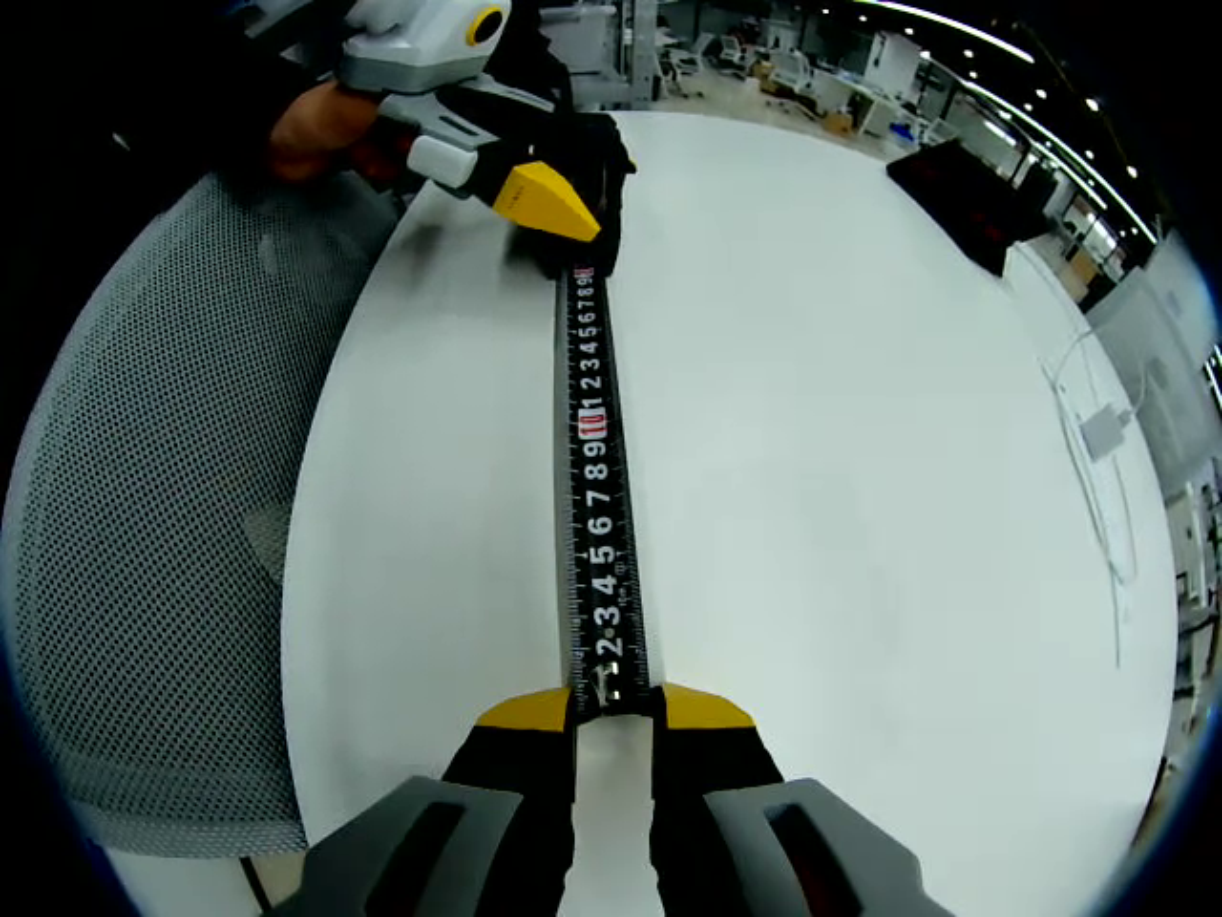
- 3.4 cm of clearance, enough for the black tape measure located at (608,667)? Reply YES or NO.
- YES
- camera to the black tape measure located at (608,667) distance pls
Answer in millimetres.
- 109 mm
